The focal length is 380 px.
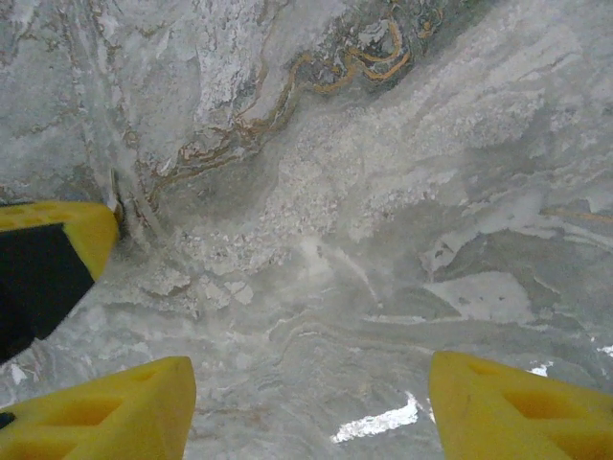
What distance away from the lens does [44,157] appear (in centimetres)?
23.9

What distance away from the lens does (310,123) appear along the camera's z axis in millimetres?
155

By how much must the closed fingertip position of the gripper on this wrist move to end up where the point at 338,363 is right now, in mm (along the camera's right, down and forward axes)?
(13, 25, 77)

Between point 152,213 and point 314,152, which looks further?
point 152,213

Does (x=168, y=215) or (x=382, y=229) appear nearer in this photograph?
(x=382, y=229)

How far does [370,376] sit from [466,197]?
0.087 metres

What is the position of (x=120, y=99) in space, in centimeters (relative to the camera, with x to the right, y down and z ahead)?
(-10.1, -7.1, 20.1)

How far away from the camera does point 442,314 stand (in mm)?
145

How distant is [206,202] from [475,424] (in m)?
0.152

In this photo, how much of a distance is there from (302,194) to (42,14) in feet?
0.639

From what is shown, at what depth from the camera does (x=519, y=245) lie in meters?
0.129

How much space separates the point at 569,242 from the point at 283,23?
0.135 meters

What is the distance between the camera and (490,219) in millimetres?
132

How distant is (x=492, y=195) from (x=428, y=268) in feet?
0.117

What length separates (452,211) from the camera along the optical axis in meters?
0.137

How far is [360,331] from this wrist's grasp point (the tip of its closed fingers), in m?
0.073

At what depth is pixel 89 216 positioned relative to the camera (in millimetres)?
193

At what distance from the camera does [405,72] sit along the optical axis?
135mm

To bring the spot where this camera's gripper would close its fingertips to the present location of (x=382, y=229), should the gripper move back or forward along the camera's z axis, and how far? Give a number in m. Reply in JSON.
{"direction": "forward", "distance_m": 0.056}

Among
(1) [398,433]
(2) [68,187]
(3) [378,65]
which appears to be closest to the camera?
(3) [378,65]

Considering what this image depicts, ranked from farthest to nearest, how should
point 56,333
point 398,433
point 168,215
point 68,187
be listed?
point 56,333 > point 68,187 > point 168,215 > point 398,433

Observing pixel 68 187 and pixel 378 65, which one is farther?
pixel 68 187

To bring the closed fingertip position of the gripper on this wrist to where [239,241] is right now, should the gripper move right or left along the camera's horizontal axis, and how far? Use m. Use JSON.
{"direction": "left", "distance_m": 0.034}

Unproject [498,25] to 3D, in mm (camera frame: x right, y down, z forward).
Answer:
(62, -67, 120)

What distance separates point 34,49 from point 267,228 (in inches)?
7.50

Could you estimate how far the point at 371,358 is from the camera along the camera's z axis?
0.162 meters

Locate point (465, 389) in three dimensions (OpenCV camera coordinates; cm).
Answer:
(3.2, 3.2, 7.5)
